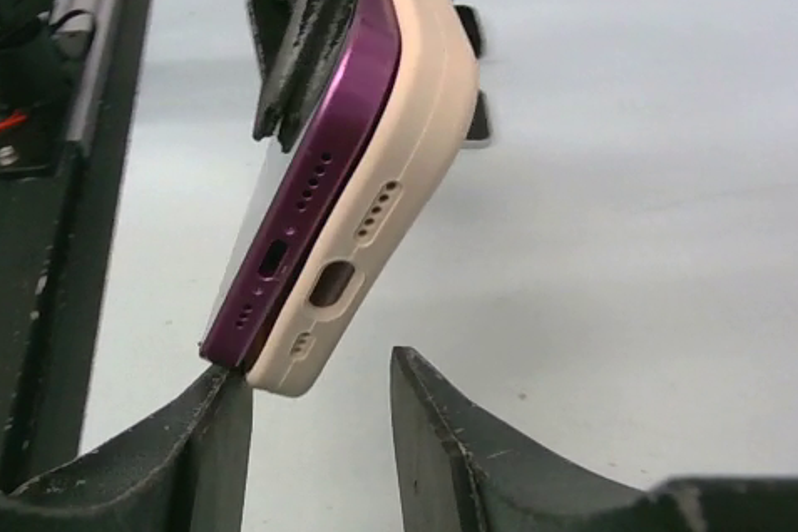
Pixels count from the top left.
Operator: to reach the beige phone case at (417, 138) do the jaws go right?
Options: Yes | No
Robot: Yes
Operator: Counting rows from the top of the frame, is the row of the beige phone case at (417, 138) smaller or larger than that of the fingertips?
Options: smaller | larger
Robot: smaller
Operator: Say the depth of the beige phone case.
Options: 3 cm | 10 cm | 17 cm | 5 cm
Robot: 10 cm
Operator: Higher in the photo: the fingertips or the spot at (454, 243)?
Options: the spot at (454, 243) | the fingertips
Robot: the spot at (454, 243)
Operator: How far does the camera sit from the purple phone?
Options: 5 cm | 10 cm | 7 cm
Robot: 10 cm
